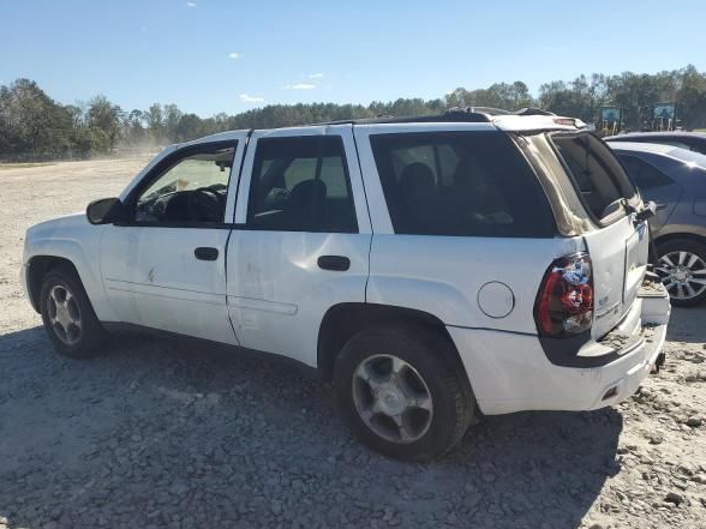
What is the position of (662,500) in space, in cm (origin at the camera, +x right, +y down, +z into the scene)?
(151, 116, 292)

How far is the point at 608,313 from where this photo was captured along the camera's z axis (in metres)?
2.96

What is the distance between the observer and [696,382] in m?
4.19

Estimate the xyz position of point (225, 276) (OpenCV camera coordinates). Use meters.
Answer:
(-0.82, 0.08, 3.75)

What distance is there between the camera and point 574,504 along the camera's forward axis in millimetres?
2913

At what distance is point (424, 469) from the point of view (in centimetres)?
323

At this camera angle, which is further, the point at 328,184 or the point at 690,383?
the point at 690,383

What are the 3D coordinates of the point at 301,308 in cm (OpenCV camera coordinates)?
(-30, 26, 344)

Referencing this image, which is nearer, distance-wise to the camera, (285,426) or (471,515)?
(471,515)

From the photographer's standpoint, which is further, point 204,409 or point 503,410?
point 204,409

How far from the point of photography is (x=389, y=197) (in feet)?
10.4

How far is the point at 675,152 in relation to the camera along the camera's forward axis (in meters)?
6.13

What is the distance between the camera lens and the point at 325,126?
358 cm

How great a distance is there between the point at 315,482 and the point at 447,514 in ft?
2.35

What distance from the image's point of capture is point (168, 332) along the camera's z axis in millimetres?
4272

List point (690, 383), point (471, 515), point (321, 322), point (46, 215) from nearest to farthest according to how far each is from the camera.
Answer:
point (471, 515), point (321, 322), point (690, 383), point (46, 215)

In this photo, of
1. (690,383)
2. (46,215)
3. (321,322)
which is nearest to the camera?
(321,322)

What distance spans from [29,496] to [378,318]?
81.8 inches

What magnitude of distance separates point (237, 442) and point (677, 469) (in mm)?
2447

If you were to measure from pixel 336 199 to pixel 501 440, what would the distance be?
1715 mm

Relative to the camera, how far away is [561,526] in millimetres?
2768

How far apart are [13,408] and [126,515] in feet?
5.73

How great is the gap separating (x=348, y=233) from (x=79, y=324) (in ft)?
9.15
